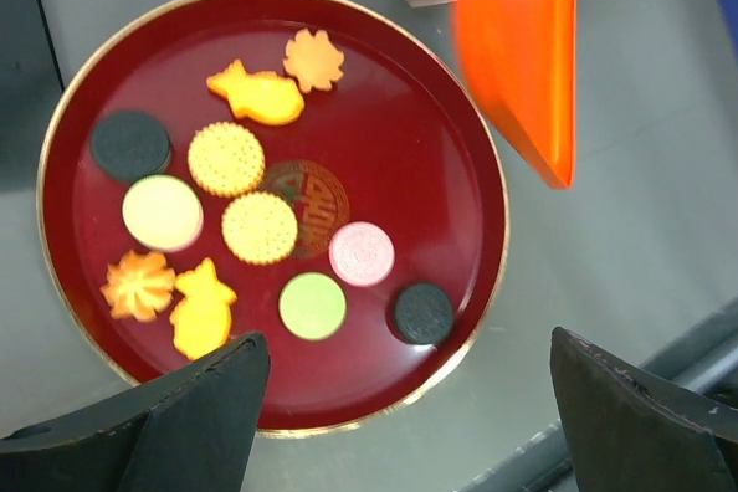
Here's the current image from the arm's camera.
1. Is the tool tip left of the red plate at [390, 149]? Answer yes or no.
no
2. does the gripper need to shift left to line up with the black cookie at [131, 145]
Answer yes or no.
yes
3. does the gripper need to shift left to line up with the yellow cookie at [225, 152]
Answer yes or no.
yes
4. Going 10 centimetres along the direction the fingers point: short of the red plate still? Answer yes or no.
yes
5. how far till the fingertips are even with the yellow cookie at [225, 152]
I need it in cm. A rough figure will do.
19
